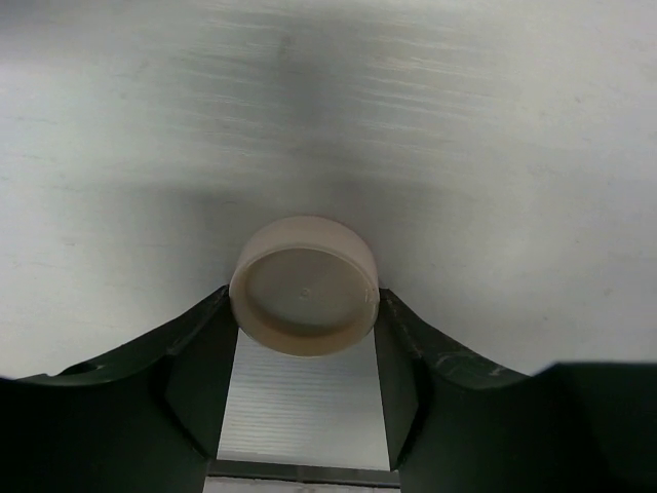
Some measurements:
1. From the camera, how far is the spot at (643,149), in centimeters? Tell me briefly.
In this image, the depth of the spot at (643,149) is roughly 12.1 centimeters.
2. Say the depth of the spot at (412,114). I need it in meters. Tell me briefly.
The spot at (412,114) has a depth from the camera of 0.115 meters.
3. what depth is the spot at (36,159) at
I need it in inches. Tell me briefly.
Seen from the camera, the spot at (36,159) lies at a depth of 4.8 inches.
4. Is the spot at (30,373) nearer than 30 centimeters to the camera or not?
Yes
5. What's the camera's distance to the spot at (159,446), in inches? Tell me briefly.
From the lens, the spot at (159,446) is about 3.0 inches away.
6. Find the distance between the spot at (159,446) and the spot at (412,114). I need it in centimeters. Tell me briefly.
The estimated distance from the spot at (412,114) to the spot at (159,446) is 10.3 centimeters.
